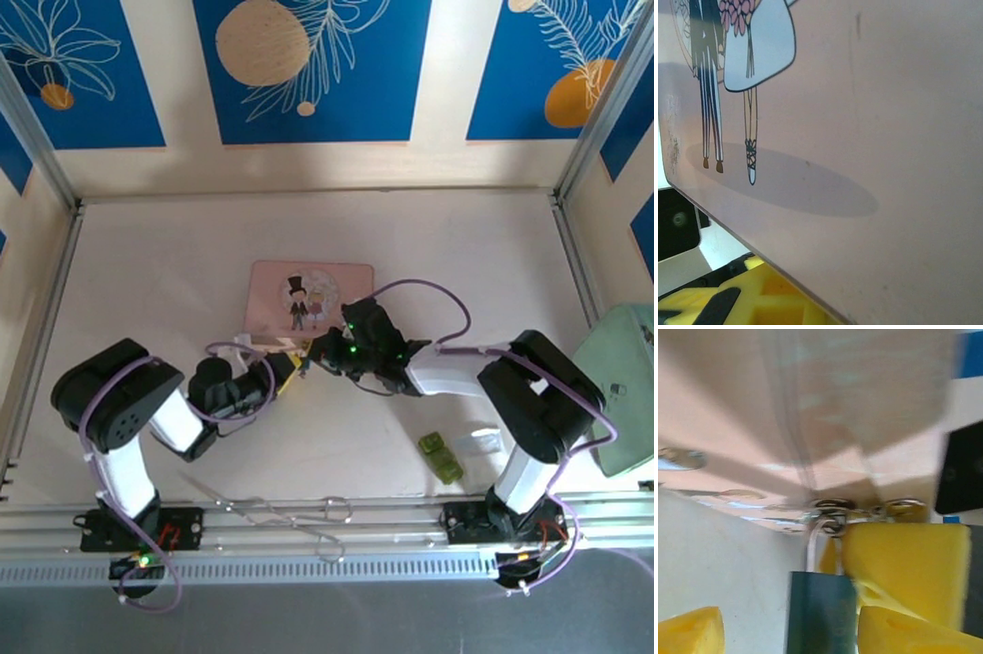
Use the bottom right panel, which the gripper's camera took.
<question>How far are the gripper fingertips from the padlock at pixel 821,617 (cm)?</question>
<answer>0.9 centimetres</answer>
